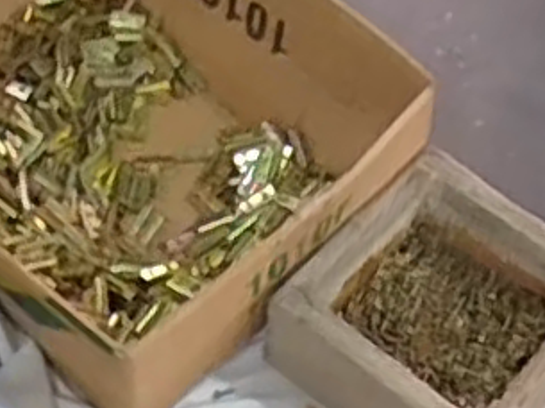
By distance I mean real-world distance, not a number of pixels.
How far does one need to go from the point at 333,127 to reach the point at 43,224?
0.714ft

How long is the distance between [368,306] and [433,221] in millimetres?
74

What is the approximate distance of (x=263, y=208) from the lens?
76.2 cm

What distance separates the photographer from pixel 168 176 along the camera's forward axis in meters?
0.792

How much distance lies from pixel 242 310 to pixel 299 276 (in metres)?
0.042

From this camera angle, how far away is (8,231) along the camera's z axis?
0.735m

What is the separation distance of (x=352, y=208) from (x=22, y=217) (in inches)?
9.34

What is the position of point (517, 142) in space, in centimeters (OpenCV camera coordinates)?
(41.5, -10.4, 181.9)

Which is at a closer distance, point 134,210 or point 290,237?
point 290,237

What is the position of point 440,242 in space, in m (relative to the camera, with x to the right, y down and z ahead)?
(0.116, 0.027, 0.741)

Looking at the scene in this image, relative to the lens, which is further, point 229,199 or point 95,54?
point 95,54

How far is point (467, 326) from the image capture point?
2.331ft

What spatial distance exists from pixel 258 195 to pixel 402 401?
209mm

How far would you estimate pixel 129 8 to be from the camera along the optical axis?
89.0 centimetres

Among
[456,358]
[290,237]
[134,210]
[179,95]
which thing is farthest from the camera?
[179,95]

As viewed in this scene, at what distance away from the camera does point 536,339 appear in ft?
2.267

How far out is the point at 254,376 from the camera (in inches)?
27.45

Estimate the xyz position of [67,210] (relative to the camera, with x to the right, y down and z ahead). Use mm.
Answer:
(-144, 4, 751)

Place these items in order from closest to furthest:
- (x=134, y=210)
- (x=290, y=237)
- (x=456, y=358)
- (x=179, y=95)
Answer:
(x=290, y=237)
(x=456, y=358)
(x=134, y=210)
(x=179, y=95)

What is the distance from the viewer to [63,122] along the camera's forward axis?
811 mm

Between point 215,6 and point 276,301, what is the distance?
28.8 cm

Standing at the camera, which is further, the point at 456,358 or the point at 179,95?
the point at 179,95

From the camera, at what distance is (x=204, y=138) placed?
825mm
